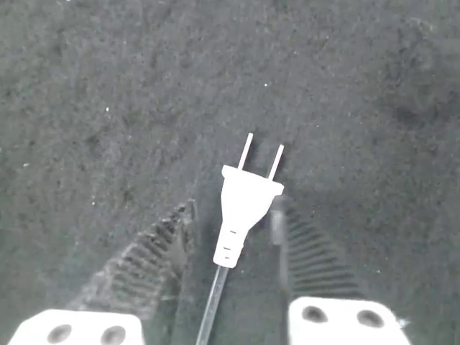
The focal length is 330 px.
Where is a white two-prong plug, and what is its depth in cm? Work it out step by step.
Position in the image: (248, 194)
Edges: (221, 198), (271, 203)
Size in the image = √((271 − 221)² + (203 − 198)²) = 50 px
True size ≈ 2.0 cm
Depth = focal length × true size ÷ size in the image = 330 × 2.0 ÷ 50 = 13.2 cm
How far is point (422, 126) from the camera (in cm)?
13.9
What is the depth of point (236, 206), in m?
0.128
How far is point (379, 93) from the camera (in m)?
0.137
